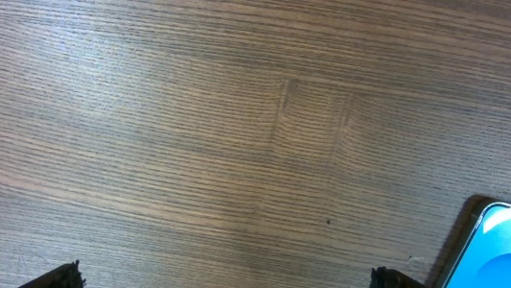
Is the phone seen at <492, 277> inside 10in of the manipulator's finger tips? yes
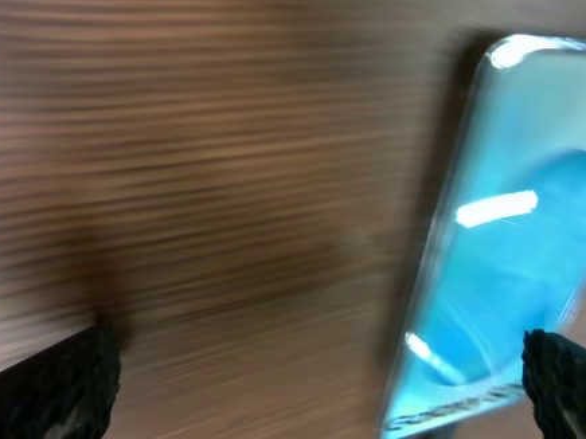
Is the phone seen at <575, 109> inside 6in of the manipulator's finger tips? yes
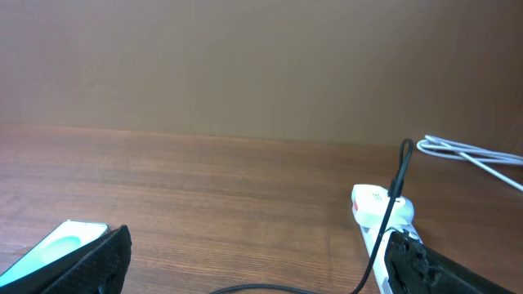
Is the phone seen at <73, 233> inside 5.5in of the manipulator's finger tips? no
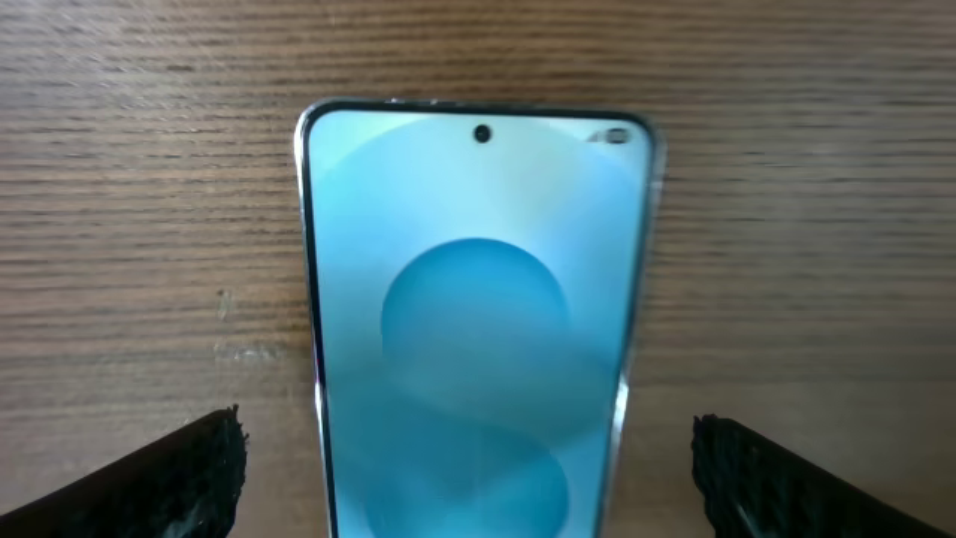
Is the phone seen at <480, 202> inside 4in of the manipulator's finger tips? yes
